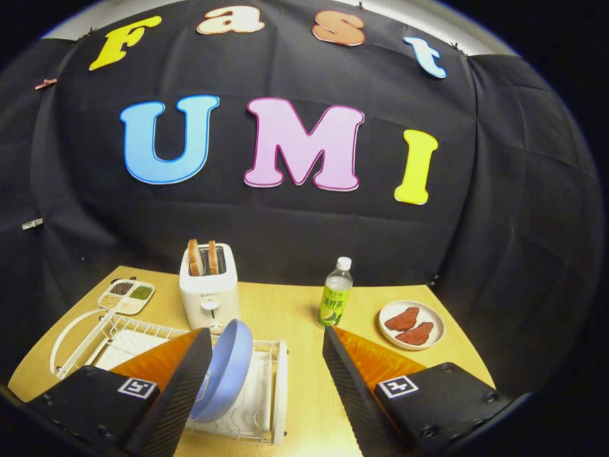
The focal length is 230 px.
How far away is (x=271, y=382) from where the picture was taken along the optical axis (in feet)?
1.059

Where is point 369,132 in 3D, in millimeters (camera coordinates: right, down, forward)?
(206, -332, 631)

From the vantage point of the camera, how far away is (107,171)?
519mm

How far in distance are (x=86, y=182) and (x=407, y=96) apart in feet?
3.744

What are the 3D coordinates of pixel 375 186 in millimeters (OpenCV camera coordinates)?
(227, -152, 696)

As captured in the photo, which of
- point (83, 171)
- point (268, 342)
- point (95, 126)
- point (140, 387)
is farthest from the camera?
point (83, 171)

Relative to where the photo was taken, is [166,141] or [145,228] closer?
[166,141]

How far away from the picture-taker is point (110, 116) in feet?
1.486

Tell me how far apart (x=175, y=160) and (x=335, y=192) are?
482mm

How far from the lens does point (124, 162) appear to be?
1.721ft

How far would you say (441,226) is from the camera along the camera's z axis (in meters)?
0.806

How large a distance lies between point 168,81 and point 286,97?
1.202 feet

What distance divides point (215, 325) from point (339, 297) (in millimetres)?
264

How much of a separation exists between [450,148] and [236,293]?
0.900m

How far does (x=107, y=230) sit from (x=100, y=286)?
243mm

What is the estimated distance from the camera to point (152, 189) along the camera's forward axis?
575 mm

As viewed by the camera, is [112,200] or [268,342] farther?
[112,200]

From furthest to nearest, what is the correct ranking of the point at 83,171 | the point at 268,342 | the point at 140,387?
the point at 83,171 → the point at 268,342 → the point at 140,387

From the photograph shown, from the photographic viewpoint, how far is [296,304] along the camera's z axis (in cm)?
57.8

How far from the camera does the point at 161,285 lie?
55.1 centimetres

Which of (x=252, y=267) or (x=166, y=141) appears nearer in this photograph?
(x=166, y=141)

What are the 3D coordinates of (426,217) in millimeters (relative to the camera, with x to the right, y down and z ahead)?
(456, -51, 776)

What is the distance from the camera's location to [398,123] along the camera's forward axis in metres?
0.636
